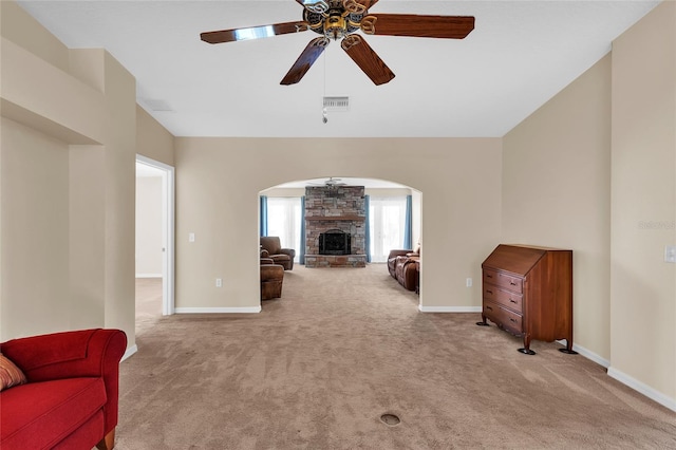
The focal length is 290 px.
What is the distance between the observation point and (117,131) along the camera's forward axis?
8.80 feet

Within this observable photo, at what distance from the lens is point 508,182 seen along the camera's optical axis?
4.08 meters

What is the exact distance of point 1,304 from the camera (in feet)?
6.51

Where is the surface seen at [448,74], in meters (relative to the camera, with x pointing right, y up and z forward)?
(1.09, 1.48, 2.84)

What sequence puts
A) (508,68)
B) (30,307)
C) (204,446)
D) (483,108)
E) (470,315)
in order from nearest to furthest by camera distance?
(204,446) < (30,307) < (508,68) < (483,108) < (470,315)

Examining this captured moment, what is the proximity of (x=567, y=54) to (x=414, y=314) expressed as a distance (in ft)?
10.9

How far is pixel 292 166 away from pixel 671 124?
148 inches

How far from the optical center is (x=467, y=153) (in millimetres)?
4250

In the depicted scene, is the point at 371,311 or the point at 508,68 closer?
the point at 508,68

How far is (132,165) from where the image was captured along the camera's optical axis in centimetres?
290

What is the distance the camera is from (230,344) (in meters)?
3.08

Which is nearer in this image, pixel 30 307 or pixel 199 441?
pixel 199 441

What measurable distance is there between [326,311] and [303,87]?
2981 mm

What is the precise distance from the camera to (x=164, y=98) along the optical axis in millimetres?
3232

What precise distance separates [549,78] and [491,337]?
2813 mm

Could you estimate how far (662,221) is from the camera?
6.81 ft

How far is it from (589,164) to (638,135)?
0.60 metres

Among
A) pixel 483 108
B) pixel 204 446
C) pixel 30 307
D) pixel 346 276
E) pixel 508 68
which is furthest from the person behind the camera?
pixel 346 276

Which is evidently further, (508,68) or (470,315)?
(470,315)

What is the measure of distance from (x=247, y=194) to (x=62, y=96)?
2.28 meters

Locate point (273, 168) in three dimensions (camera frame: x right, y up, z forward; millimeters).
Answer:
(-957, 832, 4258)

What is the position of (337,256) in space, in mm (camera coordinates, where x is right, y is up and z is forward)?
(-16, -919, 8531)

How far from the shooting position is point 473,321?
12.5ft
